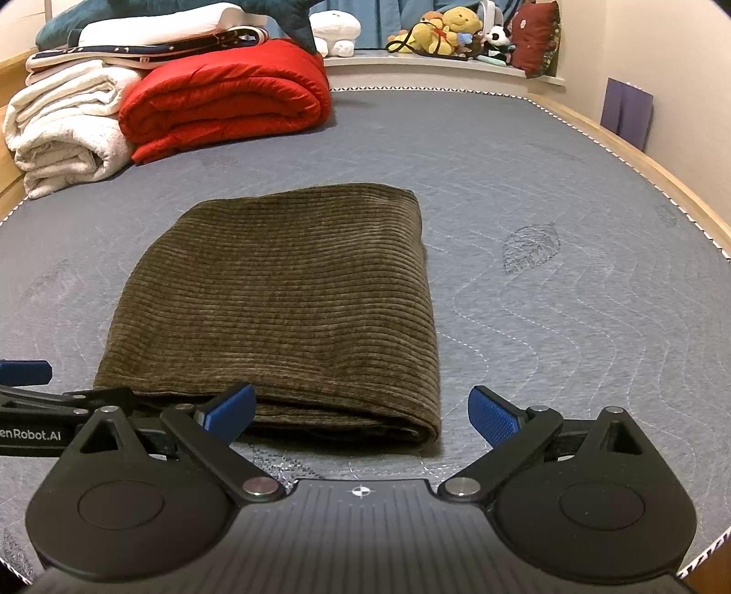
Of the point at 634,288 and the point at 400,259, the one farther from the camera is the point at 634,288.
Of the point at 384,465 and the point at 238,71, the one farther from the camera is the point at 238,71.
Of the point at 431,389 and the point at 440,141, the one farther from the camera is the point at 440,141.
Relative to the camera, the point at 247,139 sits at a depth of 78 centimeters.
